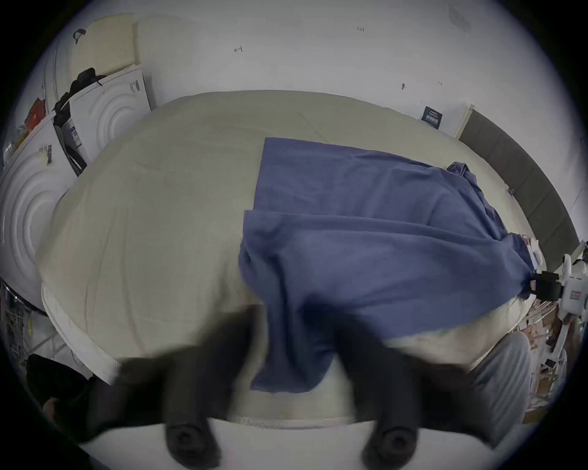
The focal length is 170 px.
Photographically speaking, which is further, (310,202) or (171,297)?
(310,202)

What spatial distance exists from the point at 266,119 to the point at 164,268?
40.6cm

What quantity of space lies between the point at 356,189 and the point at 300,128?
22.7 cm

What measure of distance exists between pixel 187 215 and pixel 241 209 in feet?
0.233

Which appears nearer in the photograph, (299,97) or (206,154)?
(206,154)

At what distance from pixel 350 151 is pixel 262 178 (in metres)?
0.178

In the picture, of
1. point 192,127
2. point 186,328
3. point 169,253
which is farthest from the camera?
point 192,127

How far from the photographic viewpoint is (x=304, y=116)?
407mm

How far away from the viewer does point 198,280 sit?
150mm

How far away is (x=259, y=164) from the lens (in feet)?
0.830

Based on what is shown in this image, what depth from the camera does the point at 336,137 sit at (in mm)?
335

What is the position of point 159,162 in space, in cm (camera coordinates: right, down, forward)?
(-26.9, -14.8, 25.7)

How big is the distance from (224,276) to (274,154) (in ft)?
0.684

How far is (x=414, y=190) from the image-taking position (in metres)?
0.240

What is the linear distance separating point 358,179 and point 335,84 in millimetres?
917

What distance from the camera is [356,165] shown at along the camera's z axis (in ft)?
0.862

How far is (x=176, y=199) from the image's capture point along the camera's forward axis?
0.204 metres

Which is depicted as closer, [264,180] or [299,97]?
[264,180]

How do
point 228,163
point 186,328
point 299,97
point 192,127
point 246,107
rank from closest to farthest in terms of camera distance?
point 186,328
point 228,163
point 192,127
point 246,107
point 299,97

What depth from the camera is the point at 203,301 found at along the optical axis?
138 millimetres

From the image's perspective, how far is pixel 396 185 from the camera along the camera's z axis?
0.796ft

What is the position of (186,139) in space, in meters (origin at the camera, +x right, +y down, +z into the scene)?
(-0.246, -0.219, 0.308)

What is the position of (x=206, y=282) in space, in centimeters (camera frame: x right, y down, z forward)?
(-8.4, 4.5, 14.9)
